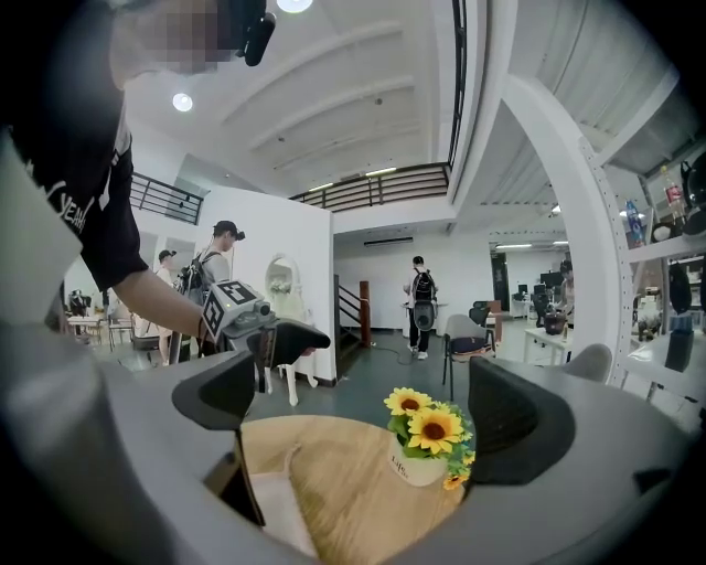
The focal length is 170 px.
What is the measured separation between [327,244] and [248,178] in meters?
5.122

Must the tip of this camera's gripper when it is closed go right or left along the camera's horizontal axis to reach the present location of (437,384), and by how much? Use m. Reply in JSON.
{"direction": "right", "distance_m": 0.925}

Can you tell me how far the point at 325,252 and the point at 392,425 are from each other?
173.9 cm

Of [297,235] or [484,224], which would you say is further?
[484,224]

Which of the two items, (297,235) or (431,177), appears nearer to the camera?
(297,235)

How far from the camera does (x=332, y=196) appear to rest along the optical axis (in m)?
3.765

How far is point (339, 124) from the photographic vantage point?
12.984 feet

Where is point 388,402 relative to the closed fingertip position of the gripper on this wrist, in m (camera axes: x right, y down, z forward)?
(0.072, 0.199, 0.181)

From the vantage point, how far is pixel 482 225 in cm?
350.6

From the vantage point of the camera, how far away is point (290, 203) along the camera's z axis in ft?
6.756

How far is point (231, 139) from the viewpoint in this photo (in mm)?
3599

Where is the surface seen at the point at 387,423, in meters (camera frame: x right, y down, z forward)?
(0.258, 1.203, 1.109)

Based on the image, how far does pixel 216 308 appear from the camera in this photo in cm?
20.1

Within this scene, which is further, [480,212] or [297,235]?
[480,212]

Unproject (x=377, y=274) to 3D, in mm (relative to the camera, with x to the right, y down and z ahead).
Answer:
(547, -69, 4244)

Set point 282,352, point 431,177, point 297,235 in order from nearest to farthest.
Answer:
point 282,352 → point 297,235 → point 431,177

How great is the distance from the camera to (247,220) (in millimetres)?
2354

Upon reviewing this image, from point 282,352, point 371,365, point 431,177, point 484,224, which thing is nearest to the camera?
point 282,352

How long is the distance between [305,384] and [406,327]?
2.728m

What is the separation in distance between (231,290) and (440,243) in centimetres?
432.7

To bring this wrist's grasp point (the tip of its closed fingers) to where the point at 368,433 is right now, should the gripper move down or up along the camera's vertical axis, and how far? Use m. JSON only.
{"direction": "down", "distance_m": 0.349}

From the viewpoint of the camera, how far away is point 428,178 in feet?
9.866

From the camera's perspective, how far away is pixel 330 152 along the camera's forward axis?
504.7cm

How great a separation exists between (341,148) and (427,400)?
6.545 meters

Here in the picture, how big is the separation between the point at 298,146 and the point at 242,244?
4517 millimetres

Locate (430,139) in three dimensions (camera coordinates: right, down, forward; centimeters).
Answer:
(198.0, -366.0, 351.1)

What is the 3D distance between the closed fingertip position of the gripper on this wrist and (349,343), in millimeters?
3003
